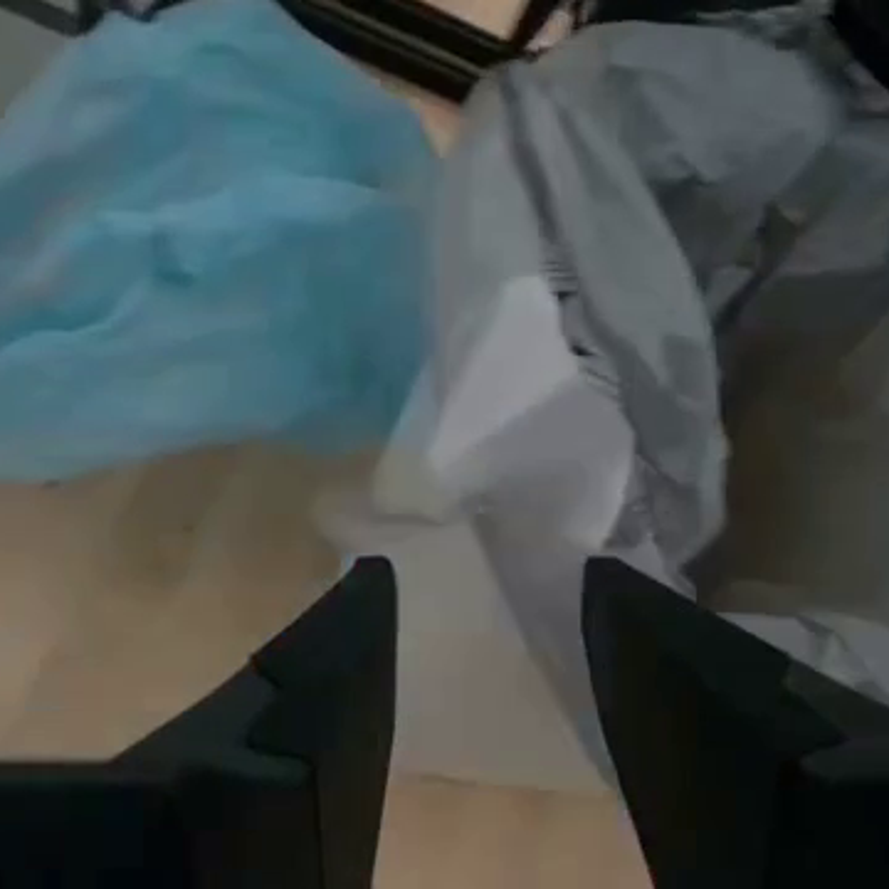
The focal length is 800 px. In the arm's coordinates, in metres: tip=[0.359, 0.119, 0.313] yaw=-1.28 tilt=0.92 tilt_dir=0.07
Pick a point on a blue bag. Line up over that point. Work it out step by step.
Blue bag: pixel (149, 295)
Going straight down, the gripper lands at: (269, 828)
Gap right in the image ~ -0.076 m
Gap up in the image ~ 0.166 m
Image right, in the arm's axes = (cos(yaw), sin(yaw)) = (cos(-1.28), sin(-1.28)) = (0.287, -0.958)
Image up, in the arm's axes = (-sin(yaw), cos(yaw)) = (0.958, 0.287)
Move = gap right * image right + gap up * image up = -0.076 * (0.287, -0.958) + 0.166 * (0.958, 0.287) = (0.137, 0.120) m
Goal = tip + move = (0.359, 0.119) + (0.137, 0.120) = (0.496, 0.239) m
Length of the move = sqrt(0.137**2 + 0.120**2) = 0.182 m
Lined up already (within 0.02 m)? 0.182 >= 0.02, so no
